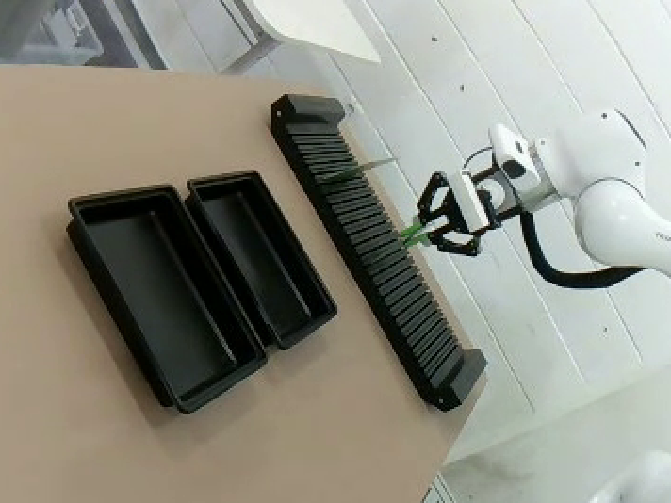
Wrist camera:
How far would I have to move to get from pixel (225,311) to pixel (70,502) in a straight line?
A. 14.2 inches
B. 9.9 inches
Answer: B
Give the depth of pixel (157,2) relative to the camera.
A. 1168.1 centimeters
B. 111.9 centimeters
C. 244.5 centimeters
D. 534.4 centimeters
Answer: C
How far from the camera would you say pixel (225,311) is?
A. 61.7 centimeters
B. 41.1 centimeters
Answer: A
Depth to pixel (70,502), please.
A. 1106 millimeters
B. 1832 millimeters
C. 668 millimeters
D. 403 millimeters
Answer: D
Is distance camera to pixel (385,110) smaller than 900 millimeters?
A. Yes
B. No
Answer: B
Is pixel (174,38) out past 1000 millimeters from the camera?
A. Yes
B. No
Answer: A
